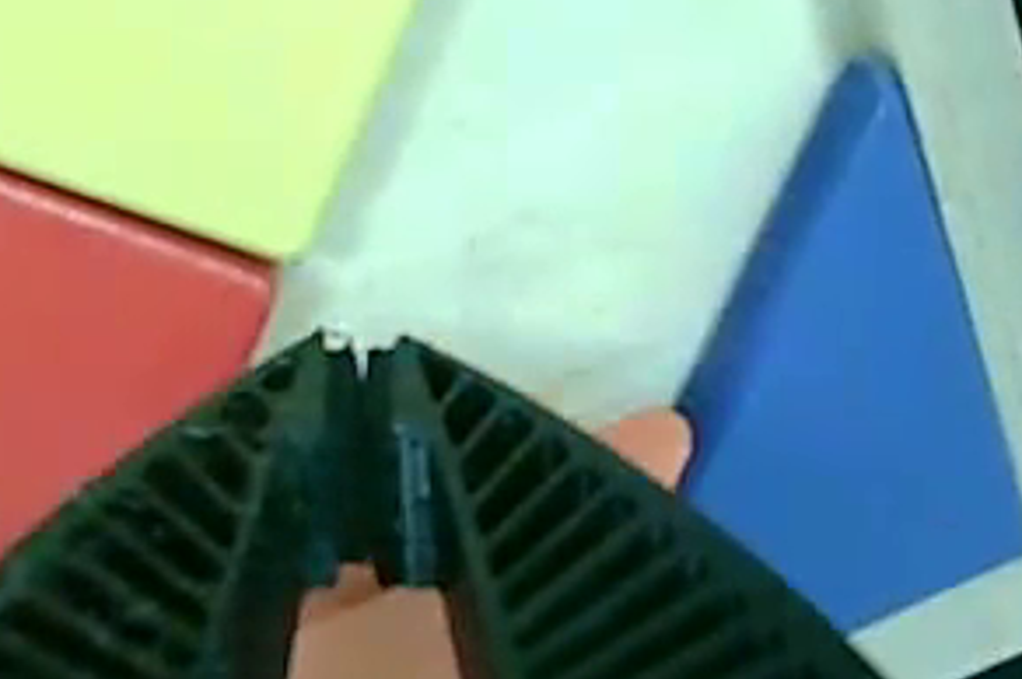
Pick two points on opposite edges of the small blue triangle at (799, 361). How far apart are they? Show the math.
Physical span ~ 2.7 cm
Edge pixels: (683, 396), (968, 313)
Span in the image = sqrt((968 - 683)**2 + (396 - 313)**2) = 297 px
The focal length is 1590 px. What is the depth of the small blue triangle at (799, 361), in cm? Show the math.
Distance = focal length * physical span / span in the image = 1590 * 2.7 / 297 = 14.5 cm
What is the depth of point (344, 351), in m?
0.13
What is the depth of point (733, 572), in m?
0.10
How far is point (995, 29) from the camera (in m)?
0.14
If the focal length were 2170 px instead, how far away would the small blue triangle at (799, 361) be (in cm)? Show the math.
Distance = focal length * physical span / span in the image = 2170 * 2.7 / 297 = 19.7 cm
